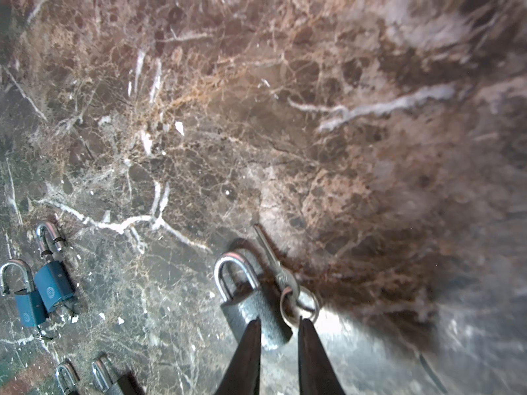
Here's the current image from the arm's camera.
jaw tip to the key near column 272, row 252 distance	34 mm
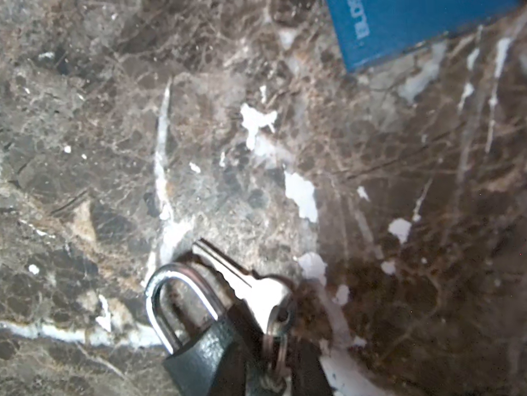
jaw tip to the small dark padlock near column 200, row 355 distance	23 mm
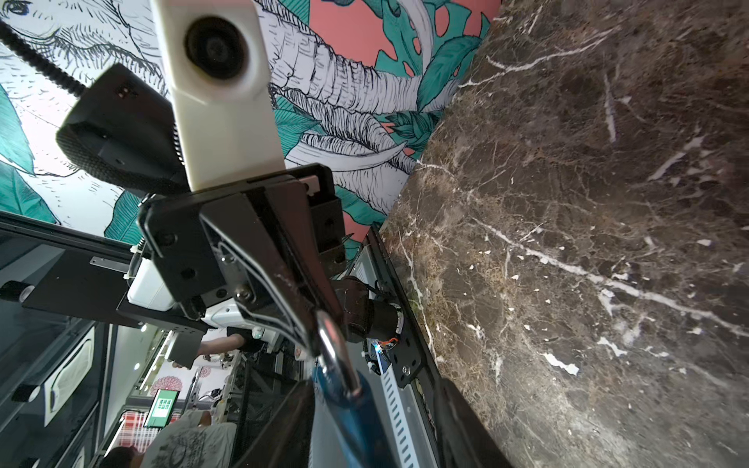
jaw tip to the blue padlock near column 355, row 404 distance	13 mm
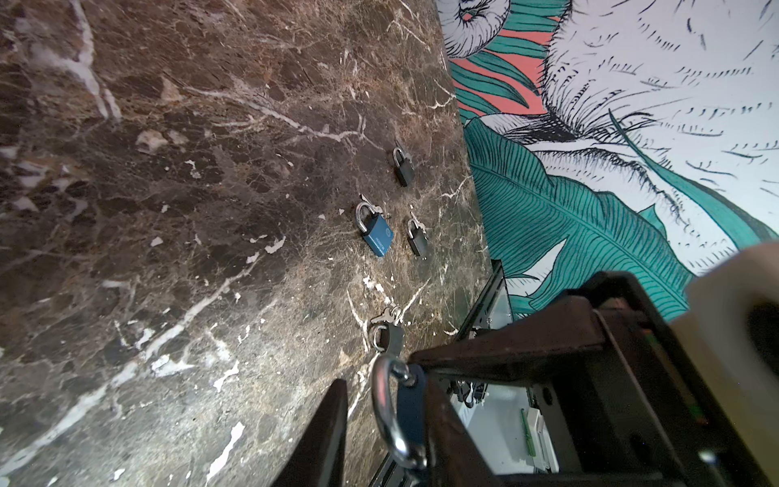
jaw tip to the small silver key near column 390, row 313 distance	247 mm
